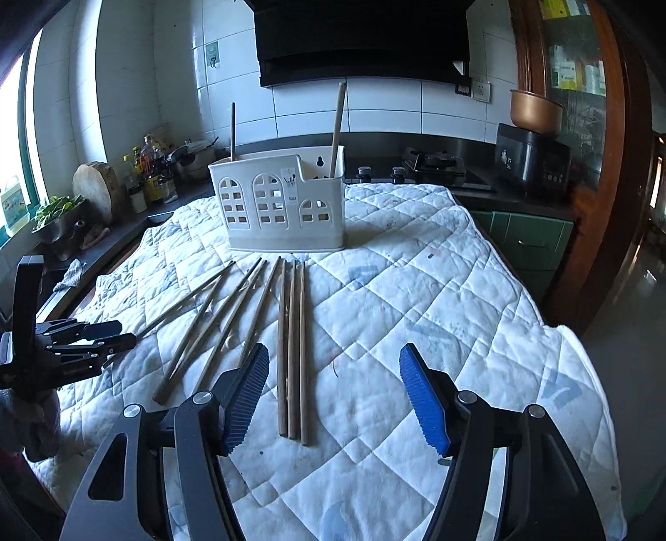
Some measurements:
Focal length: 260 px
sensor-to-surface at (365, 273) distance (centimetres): 32.4
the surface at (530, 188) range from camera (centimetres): 63.6
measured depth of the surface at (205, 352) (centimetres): 23.4
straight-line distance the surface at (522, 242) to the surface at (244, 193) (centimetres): 82.8
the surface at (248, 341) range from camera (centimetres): 24.0
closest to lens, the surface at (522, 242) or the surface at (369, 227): surface at (369, 227)
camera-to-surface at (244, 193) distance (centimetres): 33.0
